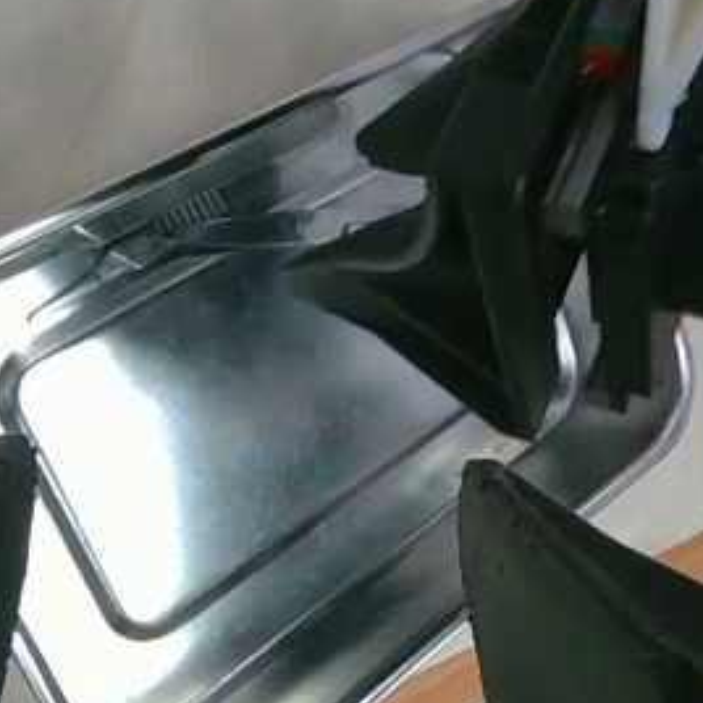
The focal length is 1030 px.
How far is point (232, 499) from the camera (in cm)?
30.8
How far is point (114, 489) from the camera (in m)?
0.289
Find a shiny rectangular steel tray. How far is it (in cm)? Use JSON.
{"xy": [245, 567], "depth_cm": 31.0}
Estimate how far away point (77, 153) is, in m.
0.281
